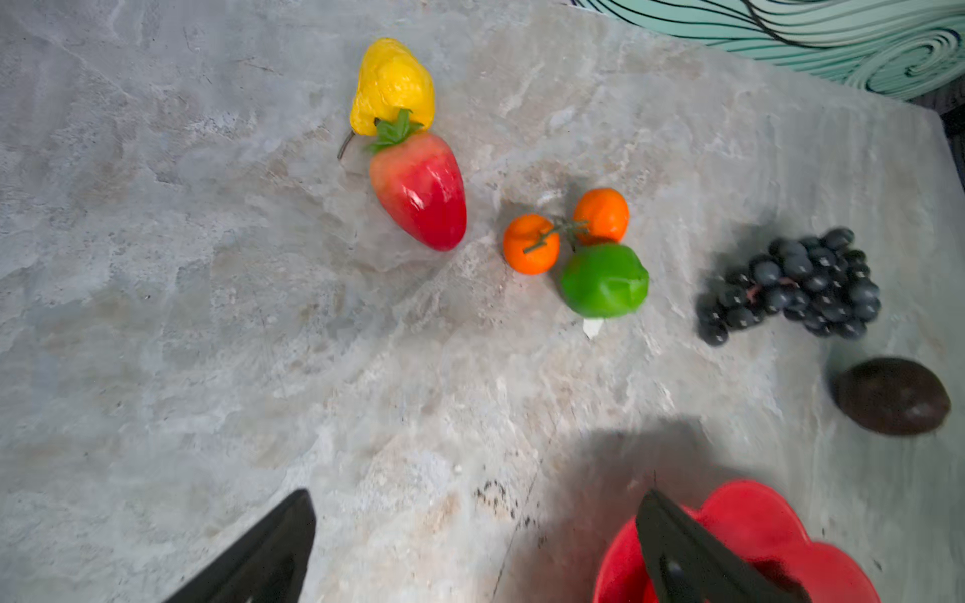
**What translation, in inches, carries the fingertip point onto the small white scrap? Express it along the camera axes: x right, y down, z forward.**
(3.7, -1.5, 6.9)

